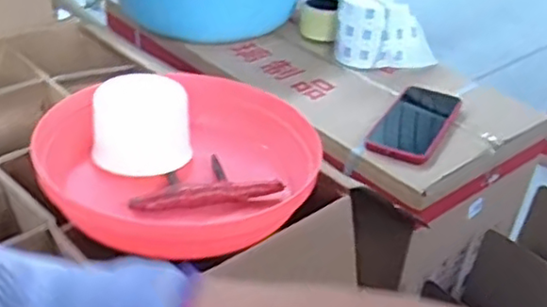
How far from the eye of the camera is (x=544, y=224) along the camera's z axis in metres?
1.016

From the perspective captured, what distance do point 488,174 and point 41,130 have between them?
564 millimetres

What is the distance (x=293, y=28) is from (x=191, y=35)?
0.566 ft

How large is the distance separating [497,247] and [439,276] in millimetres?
89

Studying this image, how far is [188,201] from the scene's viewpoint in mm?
531

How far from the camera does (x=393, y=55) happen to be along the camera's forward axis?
3.242 feet

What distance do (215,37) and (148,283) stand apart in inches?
30.06

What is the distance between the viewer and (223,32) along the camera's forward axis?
40.65 inches

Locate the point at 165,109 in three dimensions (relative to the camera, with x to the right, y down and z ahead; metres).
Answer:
(-0.094, -0.038, 0.576)

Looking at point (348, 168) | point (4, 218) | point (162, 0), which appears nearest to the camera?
point (4, 218)

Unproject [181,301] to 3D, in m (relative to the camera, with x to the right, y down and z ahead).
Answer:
(-0.045, 0.074, 0.322)

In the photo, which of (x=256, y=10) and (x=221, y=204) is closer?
(x=221, y=204)

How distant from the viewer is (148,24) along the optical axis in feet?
3.397

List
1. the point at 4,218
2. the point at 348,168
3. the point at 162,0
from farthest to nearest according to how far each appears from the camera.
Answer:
the point at 162,0, the point at 348,168, the point at 4,218

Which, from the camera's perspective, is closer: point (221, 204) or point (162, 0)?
point (221, 204)

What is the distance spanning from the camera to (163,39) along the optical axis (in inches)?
42.23

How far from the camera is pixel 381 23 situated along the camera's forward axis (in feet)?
3.148

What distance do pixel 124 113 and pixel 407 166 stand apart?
14.57 inches

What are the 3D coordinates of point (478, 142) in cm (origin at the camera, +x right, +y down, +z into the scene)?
(26.2, -1.3, 83.6)

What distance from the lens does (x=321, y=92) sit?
3.063ft

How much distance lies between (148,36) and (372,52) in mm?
377

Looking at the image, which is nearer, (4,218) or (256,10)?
(4,218)

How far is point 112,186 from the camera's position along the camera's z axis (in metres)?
0.569
